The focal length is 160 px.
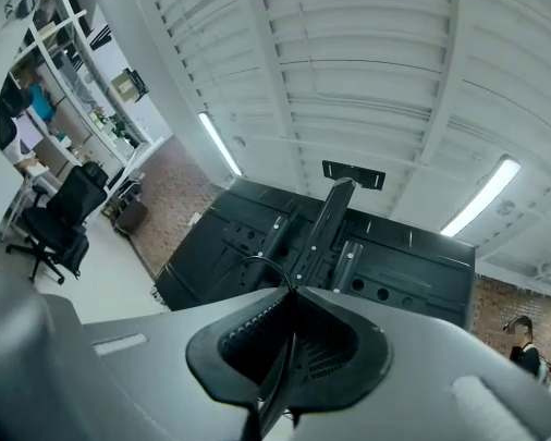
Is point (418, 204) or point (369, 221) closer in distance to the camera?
point (369, 221)

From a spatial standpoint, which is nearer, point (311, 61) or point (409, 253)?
point (409, 253)

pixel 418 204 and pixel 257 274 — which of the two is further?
pixel 418 204

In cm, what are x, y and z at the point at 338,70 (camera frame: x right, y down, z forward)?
(50.2, -126.8, 100.5)

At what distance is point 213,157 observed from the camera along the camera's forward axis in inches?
131.71

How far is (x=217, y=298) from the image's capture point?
546 millimetres

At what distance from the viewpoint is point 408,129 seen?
1073 mm

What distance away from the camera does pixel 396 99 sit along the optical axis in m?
0.936

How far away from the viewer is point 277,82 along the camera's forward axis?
129.9 centimetres

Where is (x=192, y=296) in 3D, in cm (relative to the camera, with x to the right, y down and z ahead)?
(-31.7, 28.9, 57.2)

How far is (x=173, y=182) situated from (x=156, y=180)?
103.8cm

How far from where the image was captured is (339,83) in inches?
43.30

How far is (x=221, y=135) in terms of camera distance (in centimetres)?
208.0

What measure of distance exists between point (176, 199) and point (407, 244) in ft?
15.014

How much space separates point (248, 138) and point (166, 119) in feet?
5.698

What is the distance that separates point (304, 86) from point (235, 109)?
3.710 feet

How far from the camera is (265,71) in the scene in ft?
3.890

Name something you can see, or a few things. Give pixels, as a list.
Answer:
- cable [281, 377]
